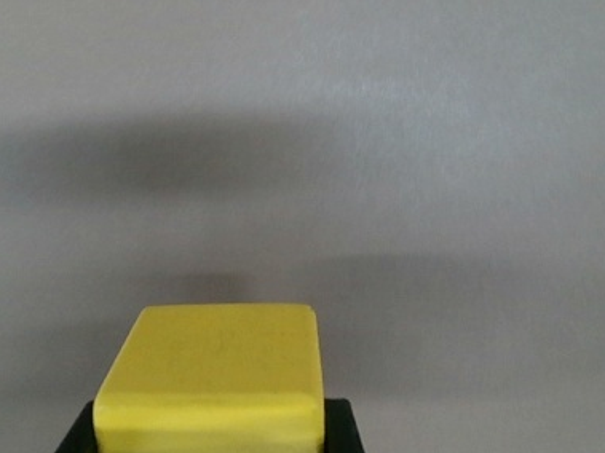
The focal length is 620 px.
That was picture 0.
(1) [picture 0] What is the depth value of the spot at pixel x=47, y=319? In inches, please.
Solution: approximately 9.3 in
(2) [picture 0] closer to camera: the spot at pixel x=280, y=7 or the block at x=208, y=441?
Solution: the block at x=208, y=441
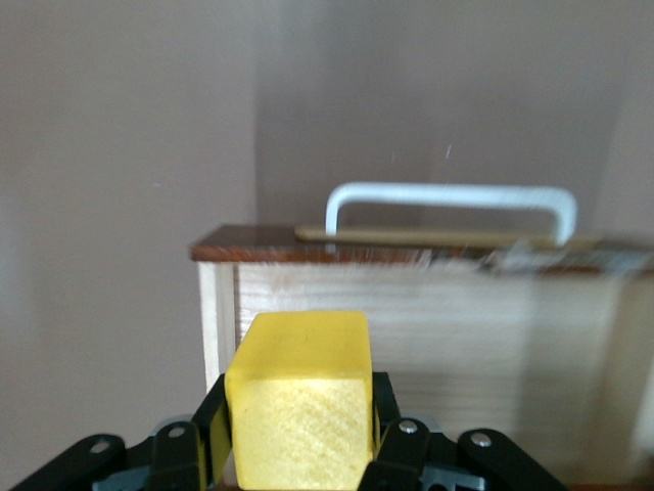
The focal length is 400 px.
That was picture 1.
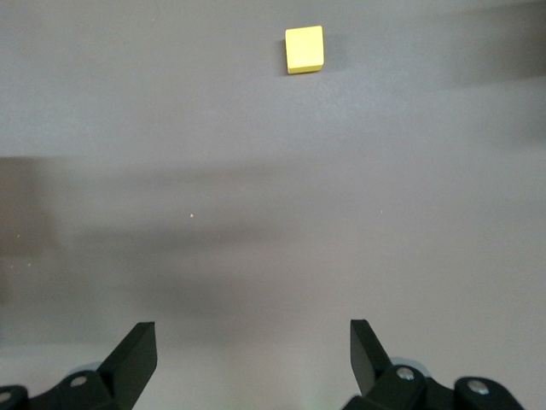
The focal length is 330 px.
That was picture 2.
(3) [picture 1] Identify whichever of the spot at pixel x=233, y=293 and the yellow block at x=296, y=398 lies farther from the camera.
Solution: the spot at pixel x=233, y=293
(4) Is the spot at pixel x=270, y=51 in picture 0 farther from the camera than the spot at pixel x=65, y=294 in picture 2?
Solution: nope
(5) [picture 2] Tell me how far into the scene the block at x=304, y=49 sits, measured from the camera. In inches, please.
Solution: approximately 17.4 in
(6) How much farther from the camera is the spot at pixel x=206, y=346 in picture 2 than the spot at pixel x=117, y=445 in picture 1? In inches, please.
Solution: 19.8 in
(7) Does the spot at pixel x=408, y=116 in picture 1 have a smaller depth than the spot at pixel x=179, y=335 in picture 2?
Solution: yep
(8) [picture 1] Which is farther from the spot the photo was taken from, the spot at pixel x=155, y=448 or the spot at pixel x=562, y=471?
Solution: the spot at pixel x=562, y=471
